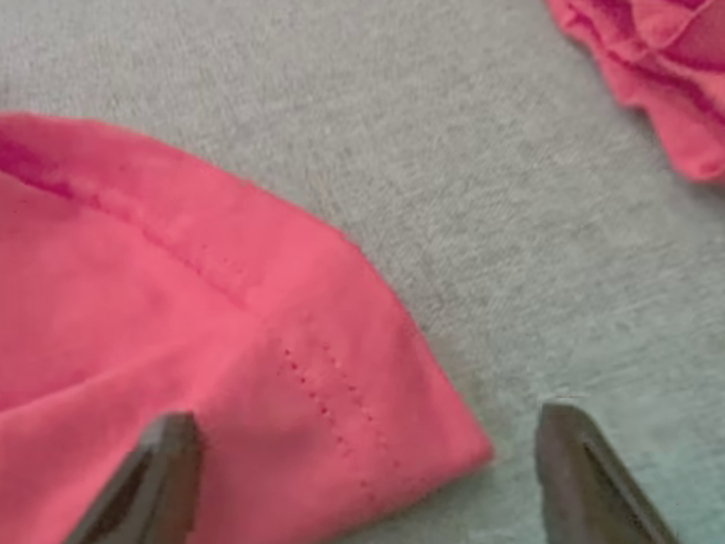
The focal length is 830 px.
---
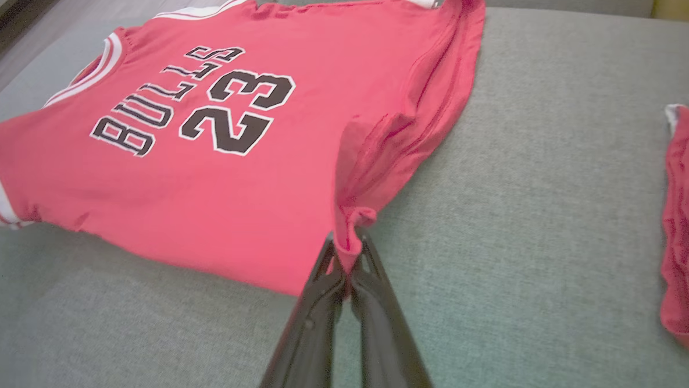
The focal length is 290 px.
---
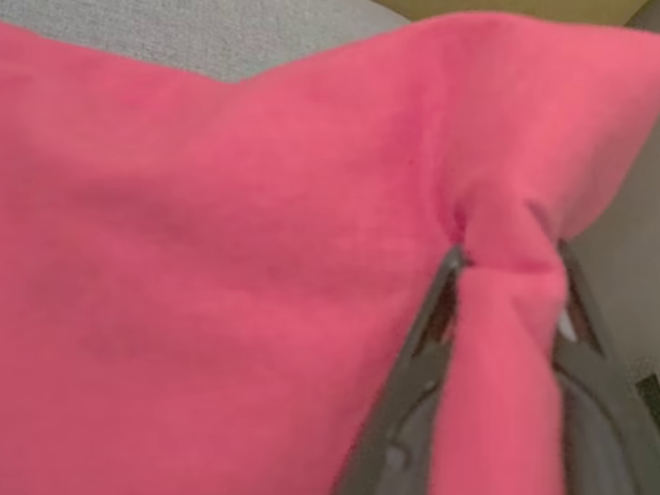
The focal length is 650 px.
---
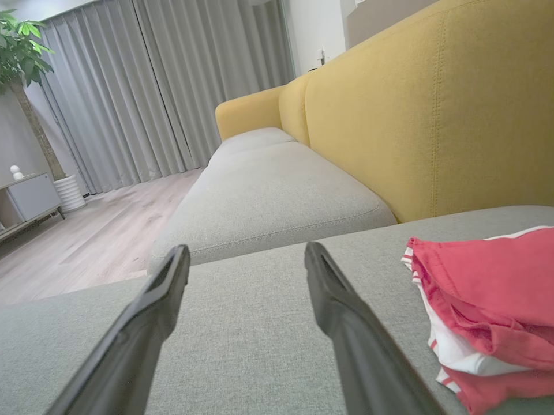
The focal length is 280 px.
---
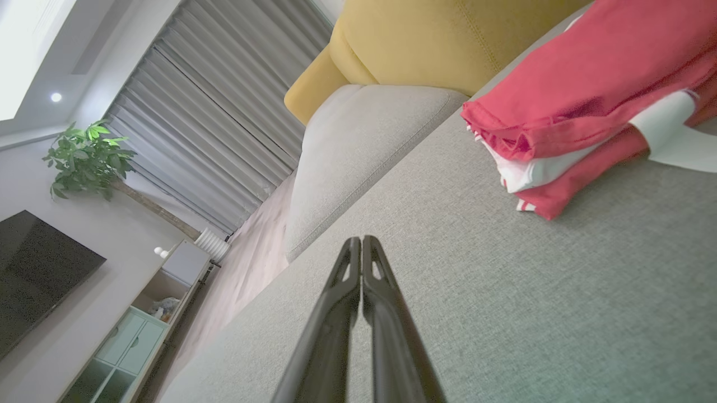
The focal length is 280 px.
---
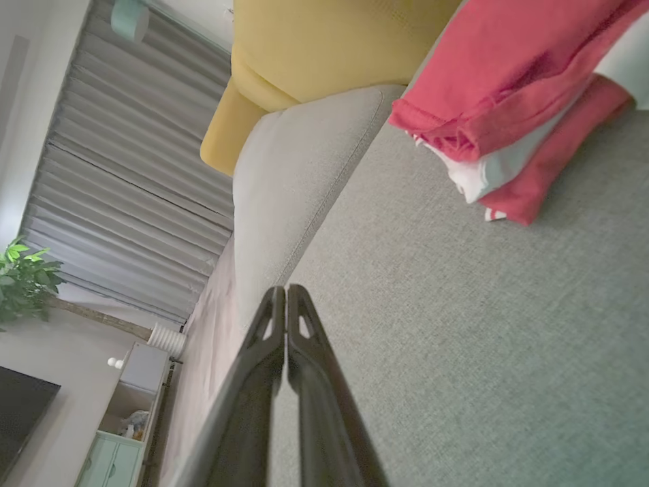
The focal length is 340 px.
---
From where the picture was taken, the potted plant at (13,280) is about ninety-eight inches away.
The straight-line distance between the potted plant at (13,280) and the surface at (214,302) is sixty-seven inches.
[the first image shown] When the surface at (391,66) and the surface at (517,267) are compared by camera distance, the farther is the surface at (391,66).
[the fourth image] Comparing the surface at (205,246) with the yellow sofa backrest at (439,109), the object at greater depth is the surface at (205,246).
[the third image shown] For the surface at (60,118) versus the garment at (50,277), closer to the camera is the garment at (50,277).
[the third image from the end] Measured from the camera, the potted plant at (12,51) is ninety-three inches away.
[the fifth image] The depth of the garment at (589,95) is six inches.
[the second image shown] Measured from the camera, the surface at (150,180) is eight inches away.
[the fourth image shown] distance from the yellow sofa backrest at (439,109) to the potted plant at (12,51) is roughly one hundred thirty-seven inches
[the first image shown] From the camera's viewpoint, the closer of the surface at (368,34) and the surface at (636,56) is the surface at (636,56).
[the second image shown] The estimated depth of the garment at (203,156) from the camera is nine inches.
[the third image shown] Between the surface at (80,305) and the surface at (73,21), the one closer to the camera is the surface at (80,305).
